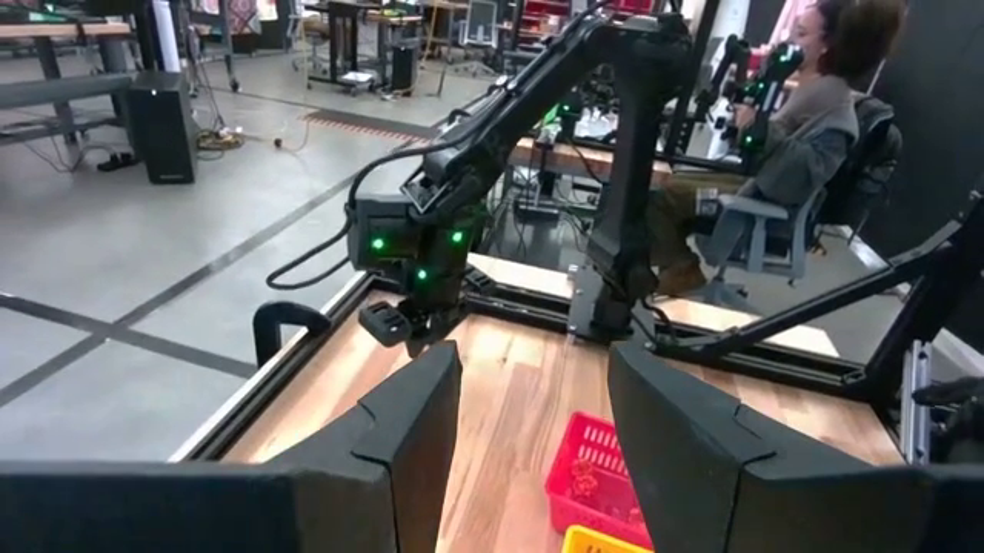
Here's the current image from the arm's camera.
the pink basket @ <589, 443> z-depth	20.5 inches
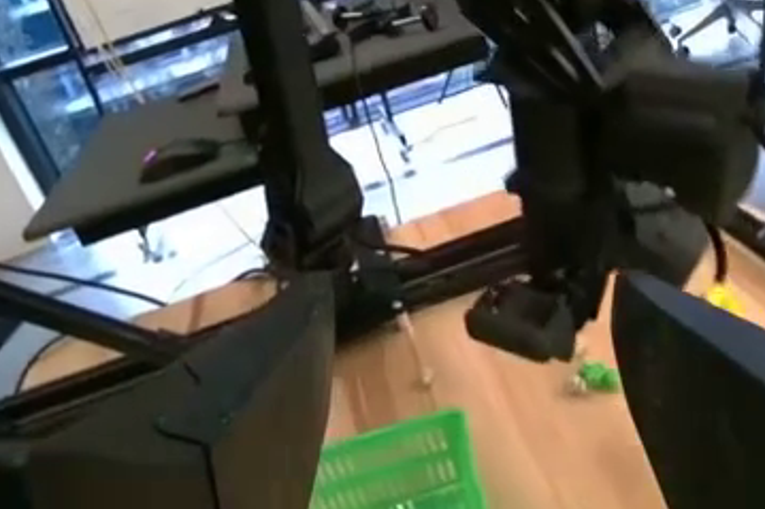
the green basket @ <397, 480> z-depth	18.2 inches
